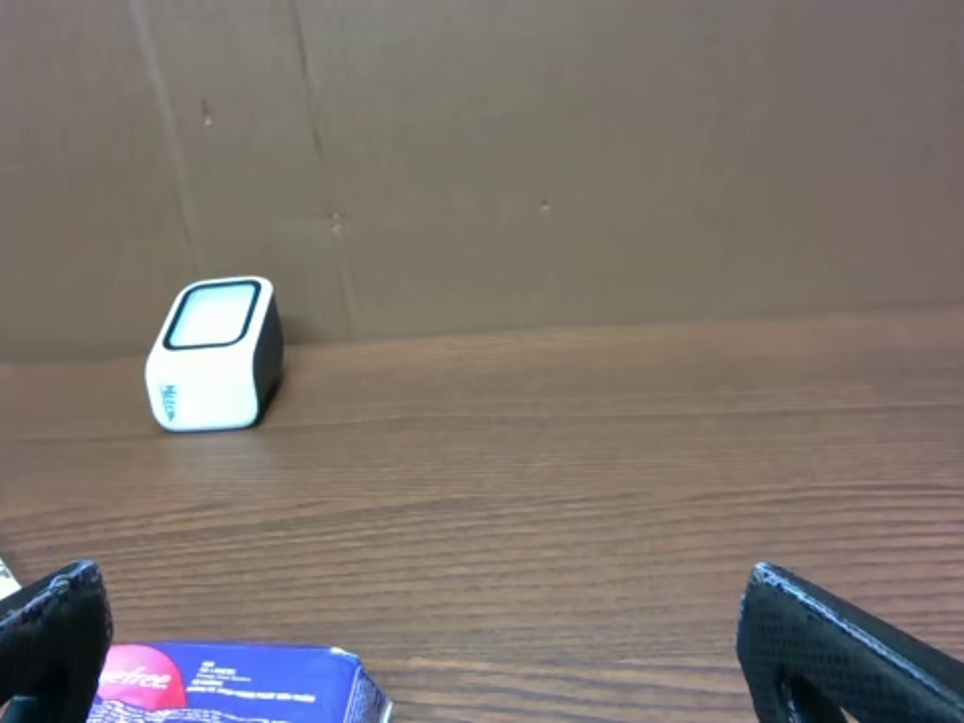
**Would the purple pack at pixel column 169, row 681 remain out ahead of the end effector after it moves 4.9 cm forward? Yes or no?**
yes

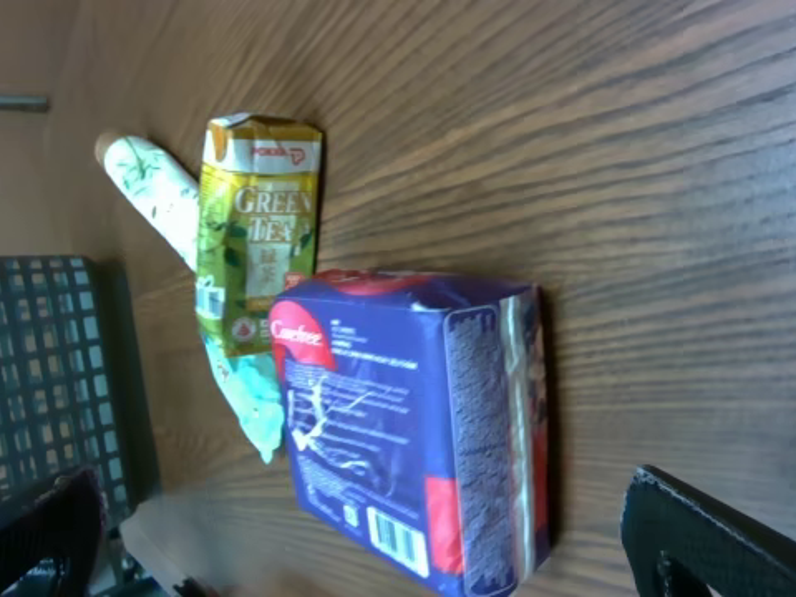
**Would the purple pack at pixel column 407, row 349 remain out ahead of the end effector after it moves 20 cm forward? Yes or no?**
no

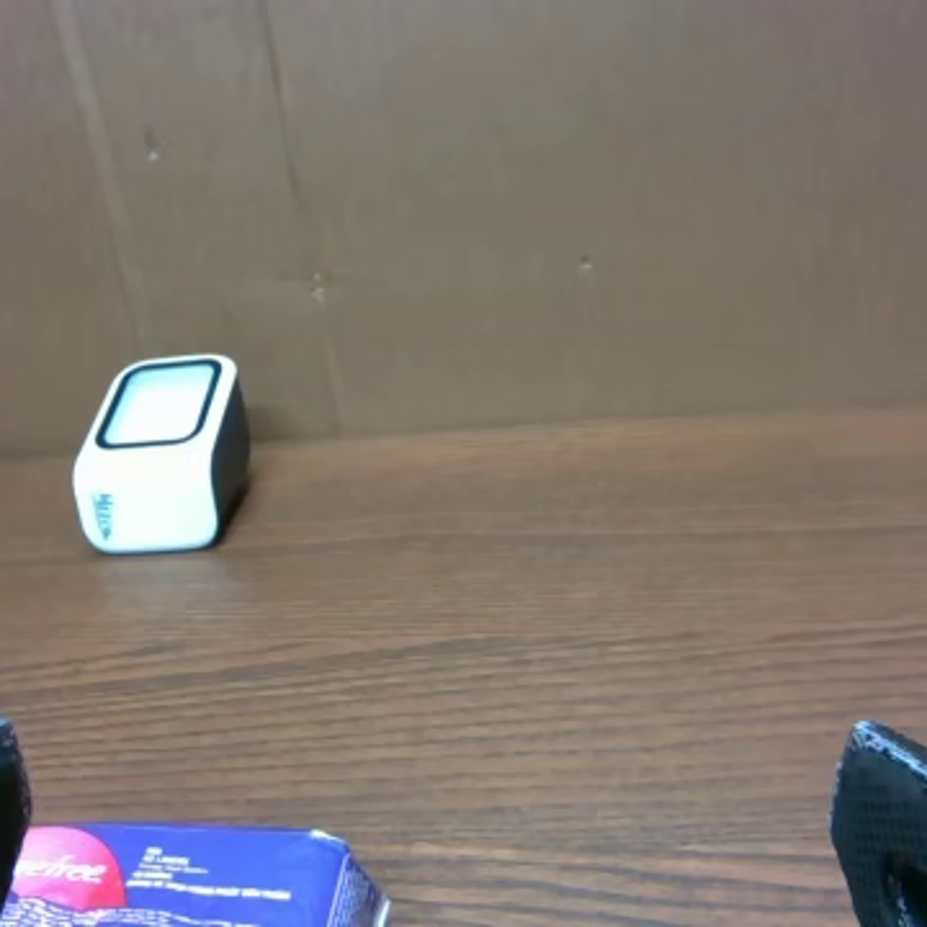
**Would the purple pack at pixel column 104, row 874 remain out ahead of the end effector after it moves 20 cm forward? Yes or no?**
no

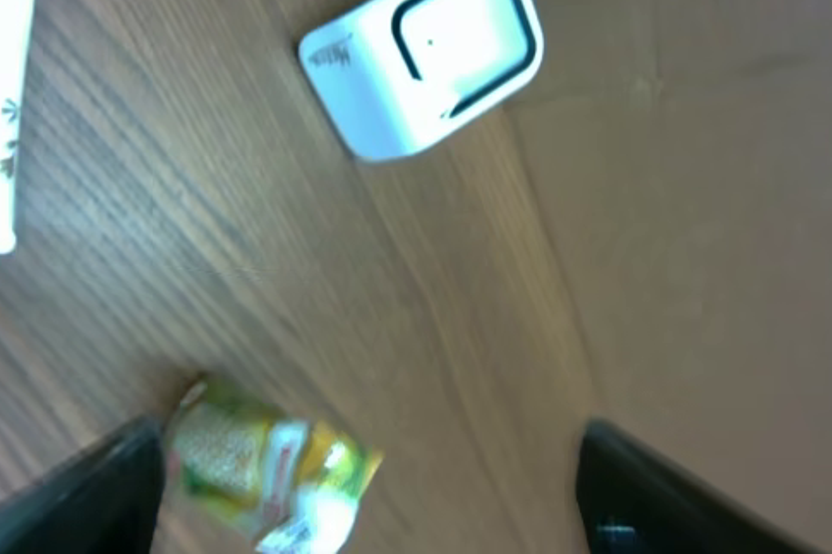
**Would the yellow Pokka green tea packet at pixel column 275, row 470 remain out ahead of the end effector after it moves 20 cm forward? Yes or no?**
no

